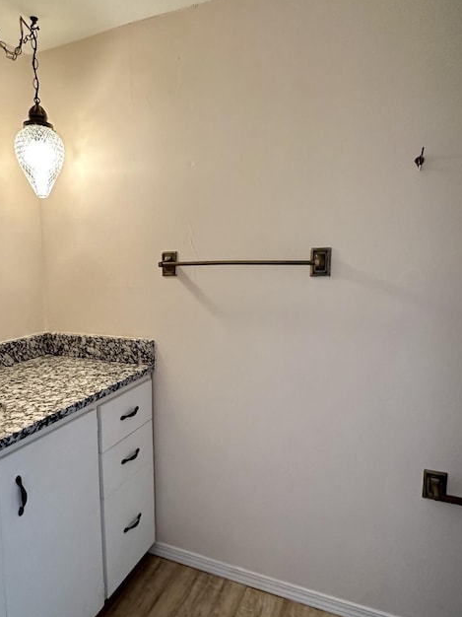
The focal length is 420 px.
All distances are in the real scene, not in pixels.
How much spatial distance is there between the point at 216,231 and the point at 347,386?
0.72 metres

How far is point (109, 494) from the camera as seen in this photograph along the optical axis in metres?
1.41

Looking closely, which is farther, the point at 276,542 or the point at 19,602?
the point at 276,542

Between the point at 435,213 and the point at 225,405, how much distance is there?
37.5 inches

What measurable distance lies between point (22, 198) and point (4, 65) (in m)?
0.49

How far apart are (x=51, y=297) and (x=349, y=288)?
1.28 metres

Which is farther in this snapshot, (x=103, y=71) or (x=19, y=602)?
(x=103, y=71)

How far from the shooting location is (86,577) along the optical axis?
129 cm

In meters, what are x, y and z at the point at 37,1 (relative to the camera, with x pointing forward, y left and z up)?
(1.45, 0.65, 1.02)

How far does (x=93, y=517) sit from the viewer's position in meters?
1.33

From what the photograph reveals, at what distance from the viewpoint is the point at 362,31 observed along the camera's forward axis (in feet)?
4.55

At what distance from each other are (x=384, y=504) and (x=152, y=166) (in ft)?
4.89

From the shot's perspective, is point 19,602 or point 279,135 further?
point 279,135

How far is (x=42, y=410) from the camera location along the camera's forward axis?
3.76ft

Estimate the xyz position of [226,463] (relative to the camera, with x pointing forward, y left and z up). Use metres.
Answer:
(1.63, 0.02, -0.62)

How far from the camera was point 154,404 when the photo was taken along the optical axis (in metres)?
1.72

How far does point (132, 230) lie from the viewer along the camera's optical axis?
1687 mm

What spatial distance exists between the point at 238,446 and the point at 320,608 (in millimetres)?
681

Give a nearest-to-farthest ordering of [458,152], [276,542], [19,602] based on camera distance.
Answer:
1. [19,602]
2. [458,152]
3. [276,542]

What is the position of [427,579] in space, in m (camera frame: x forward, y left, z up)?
(1.41, -0.67, -0.92)

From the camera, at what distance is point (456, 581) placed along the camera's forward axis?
1.38 metres

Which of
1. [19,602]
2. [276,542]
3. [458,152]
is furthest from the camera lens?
[276,542]

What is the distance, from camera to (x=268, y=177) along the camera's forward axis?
1.51 meters
